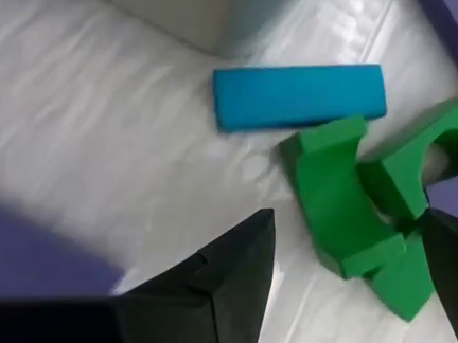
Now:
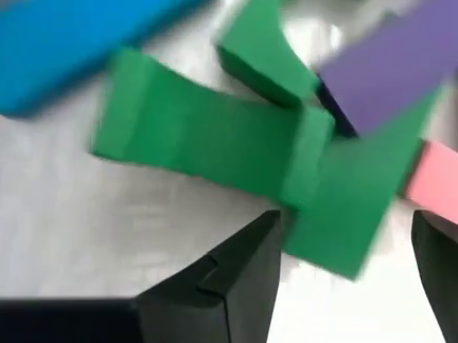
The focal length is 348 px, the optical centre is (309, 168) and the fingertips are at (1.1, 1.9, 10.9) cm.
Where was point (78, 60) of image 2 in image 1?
[286, 117]
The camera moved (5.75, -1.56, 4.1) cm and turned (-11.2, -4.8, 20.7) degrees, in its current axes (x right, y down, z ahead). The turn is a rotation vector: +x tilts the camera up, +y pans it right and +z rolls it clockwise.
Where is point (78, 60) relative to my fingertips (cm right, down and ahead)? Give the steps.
Same point in image 1: (286, 117)
Lens distortion: small
Corrected for the turn = (286, 117) rotated by (11.2, 4.8, -20.7) degrees = (284, 53)
Disparity in x = 284 - 78 = 206 px
Pixels from centre = 284 - 309 = -25 px
Depth = (focal length * move right - pixels from centre * move ahead) / disparity = (348 * 5.75 - (-25) * 4.1) / 206 = (2001 - (-102.5)) / 206 = 2103.5 / 206 = 10.2 cm
Right of the camera = (x - centre x) * depth / focal length = (78 - 309) * 10.2 / 348 = -6.8 cm
Down from the camera = (y - centre y) * depth / focal length = (60 - 168) * 10.2 / 348 = -3.2 cm
From the fingertips = (right, down, depth) - fingertips = (-6.8, -3.2, 10.2) - (1.1, 1.9, 10.9) = (-7.9, -5.1, -0.7) cm
Between the fingers? no
